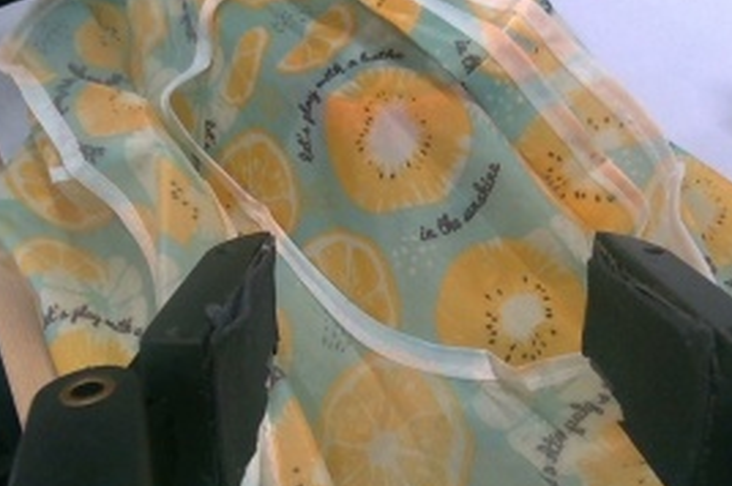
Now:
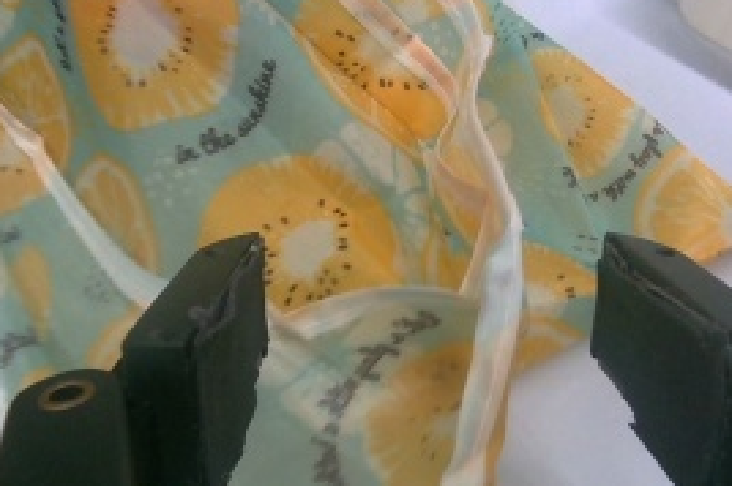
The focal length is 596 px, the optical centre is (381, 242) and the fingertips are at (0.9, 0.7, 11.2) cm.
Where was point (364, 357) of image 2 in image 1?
[574, 412]
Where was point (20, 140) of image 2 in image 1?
[250, 210]
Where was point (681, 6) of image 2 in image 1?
out of view
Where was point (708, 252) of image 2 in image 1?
out of view
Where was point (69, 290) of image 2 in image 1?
[309, 340]
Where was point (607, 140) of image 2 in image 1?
out of view
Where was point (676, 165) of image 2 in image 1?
out of view
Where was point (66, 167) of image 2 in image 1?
[292, 235]
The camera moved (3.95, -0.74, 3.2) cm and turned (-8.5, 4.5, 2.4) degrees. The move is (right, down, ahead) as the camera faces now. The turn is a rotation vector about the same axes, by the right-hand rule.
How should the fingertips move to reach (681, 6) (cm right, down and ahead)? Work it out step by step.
Same point in image 1: out of view, so can't triangulate
Depth by eye ≈ 21.8 cm
Right of the camera = (x − centre x) × depth ÷ focal length = (681 − 381) × 21.8 ÷ 596 = 11.0 cm
Down from the camera = (y − centre y) × depth ÷ focal length = (6 − 242) × 21.8 ÷ 596 = -8.6 cm
Offset = (right, down, depth) − fingertips = (11.0, -8.6, 21.8) − (0.9, 0.7, 11.2) = (10.1, -9.3, 10.6) cm
Would closing now pinch that exact spot? no
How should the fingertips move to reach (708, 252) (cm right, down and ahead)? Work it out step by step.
Same point in image 1: out of view, so can't triangulate
Depth by eye ≈ 15.9 cm
Right of the camera = (x − centre x) × depth ÷ focal length = (708 − 381) × 15.9 ÷ 596 = 8.7 cm
Down from the camera = (y − centre y) × depth ÷ focal length = (252 − 242) × 15.9 ÷ 596 = 0.3 cm
Offset = (right, down, depth) − fingertips = (8.7, 0.3, 15.9) − (0.9, 0.7, 11.2) = (7.8, -0.4, 4.7) cm
Would closing now pinch that exact spot? no
